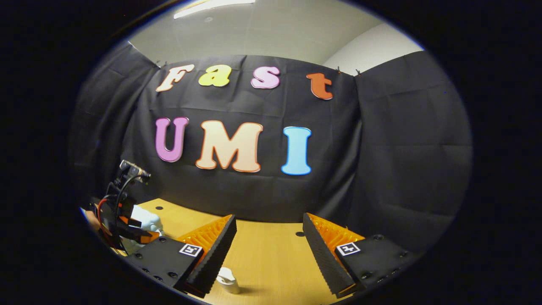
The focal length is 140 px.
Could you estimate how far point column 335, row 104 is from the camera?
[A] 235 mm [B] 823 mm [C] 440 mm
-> B
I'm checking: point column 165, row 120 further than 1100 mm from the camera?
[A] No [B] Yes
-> A
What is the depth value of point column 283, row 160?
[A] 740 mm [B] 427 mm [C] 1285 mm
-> A
